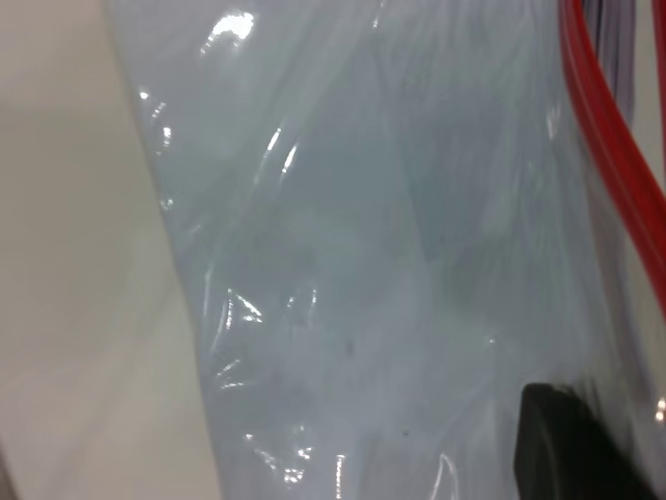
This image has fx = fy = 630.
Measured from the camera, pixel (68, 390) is 11.7 inches away.
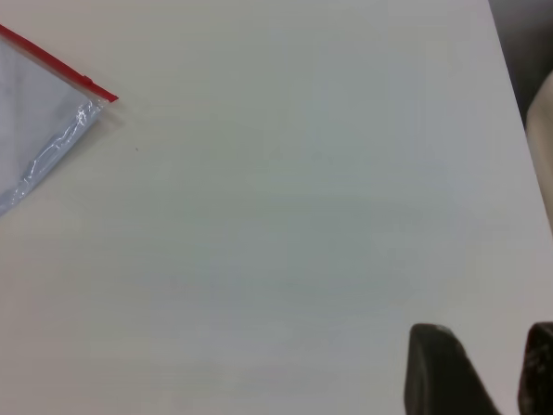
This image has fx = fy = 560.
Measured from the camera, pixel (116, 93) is 23.8 inches away.
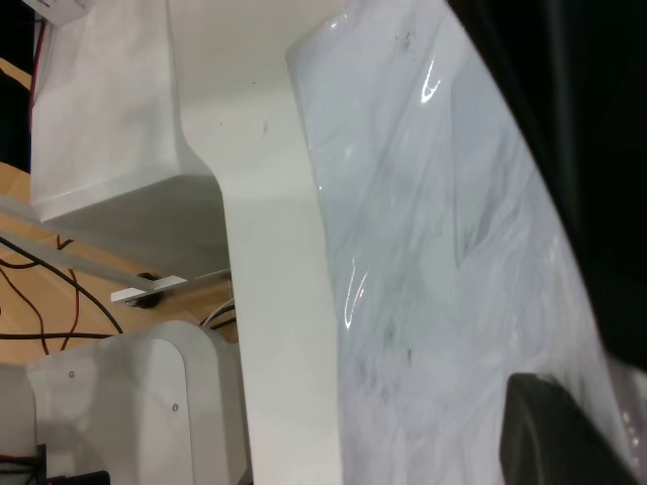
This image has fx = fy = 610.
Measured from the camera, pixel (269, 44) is 16.2 inches away.
